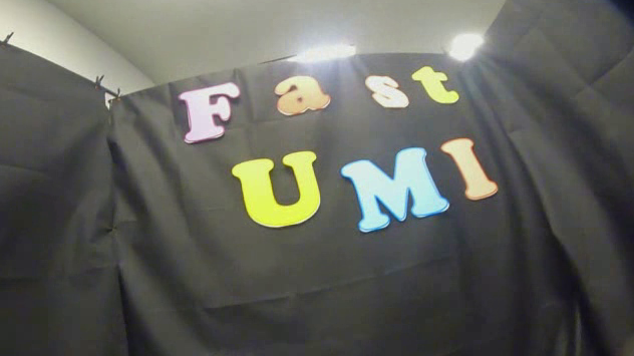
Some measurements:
| 3D distance between pixel (x=107, y=192) and pixel (x=71, y=148) | 9.4 in |
| pixel (x=56, y=293) distance to camera | 24.7 in |
| pixel (x=71, y=148) depth from viewpoint | 37.0 in |
| pixel (x=29, y=321) vs pixel (x=456, y=237) nearer | Pixel (x=29, y=321) |
| pixel (x=107, y=192) camera depth | 41.0 in |
| straight-line distance pixel (x=29, y=321) to pixel (x=298, y=164) | 42.4 in |
| viewer distance to pixel (x=298, y=164) | 49.8 in |
| distance from camera to pixel (x=209, y=185) | 45.7 in |
